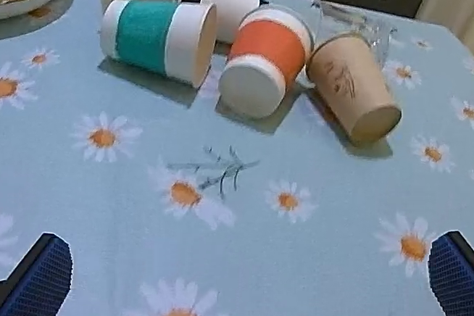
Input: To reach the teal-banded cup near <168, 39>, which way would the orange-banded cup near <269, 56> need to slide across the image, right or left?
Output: Left
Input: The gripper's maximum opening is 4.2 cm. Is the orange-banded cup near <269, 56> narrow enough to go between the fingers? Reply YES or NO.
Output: NO
